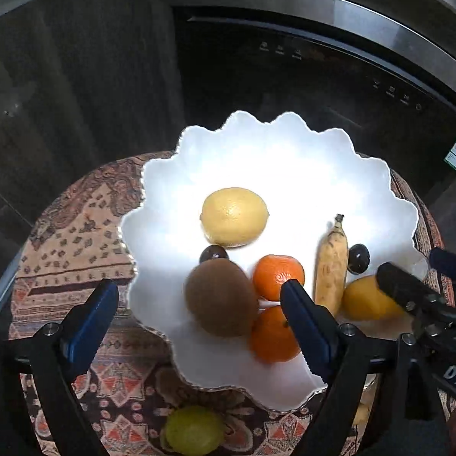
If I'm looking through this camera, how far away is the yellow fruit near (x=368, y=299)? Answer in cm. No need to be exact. About 15 cm.
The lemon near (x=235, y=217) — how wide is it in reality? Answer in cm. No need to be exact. It's about 6 cm across.
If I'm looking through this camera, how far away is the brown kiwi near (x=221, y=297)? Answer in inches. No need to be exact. About 6 in from the camera.
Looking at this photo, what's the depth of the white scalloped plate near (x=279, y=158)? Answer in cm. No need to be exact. 25 cm.
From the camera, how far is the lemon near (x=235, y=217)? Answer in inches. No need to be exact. I'd say 8 in.
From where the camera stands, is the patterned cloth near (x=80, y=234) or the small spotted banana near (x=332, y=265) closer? The small spotted banana is nearer the lens.
